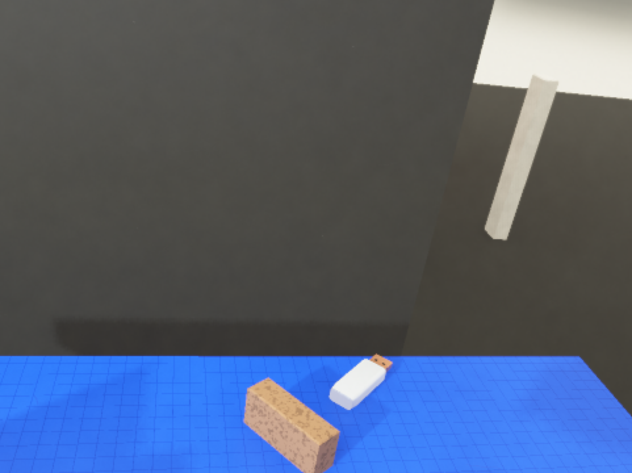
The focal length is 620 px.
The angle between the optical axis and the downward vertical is 64 deg.
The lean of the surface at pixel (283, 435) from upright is 0 deg.
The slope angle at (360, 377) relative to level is 1 deg.
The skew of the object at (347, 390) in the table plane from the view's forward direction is 31 deg.
